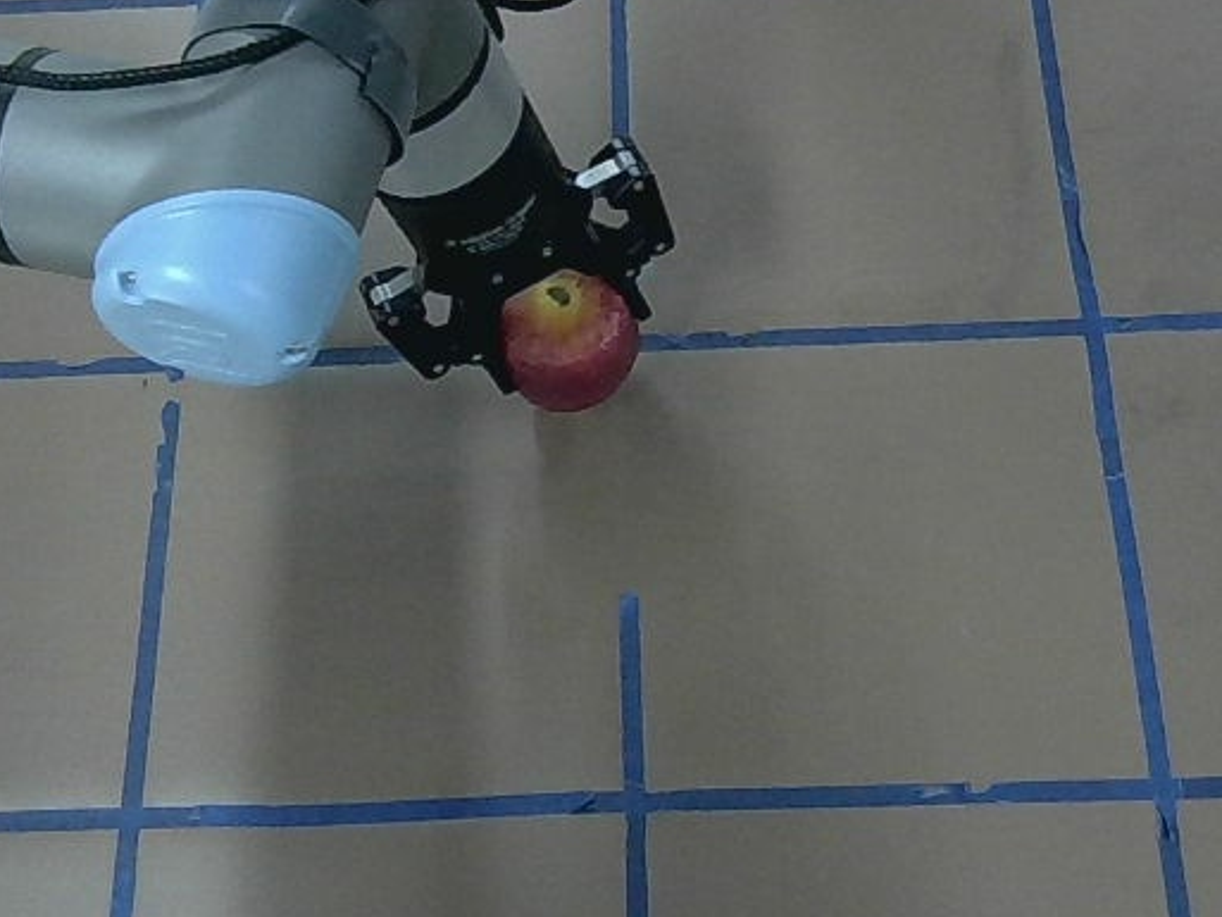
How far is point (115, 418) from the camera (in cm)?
88.2
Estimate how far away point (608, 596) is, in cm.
82.8
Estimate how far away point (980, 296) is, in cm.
88.5
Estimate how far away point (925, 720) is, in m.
0.793
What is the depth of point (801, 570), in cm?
83.0
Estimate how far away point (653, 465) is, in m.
0.856
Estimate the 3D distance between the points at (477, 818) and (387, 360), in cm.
23.9
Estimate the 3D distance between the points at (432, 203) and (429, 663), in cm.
26.0
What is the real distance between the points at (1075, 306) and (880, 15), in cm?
20.8
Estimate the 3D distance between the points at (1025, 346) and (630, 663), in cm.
26.6
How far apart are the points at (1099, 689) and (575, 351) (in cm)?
29.8
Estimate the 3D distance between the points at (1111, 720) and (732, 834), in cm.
18.8
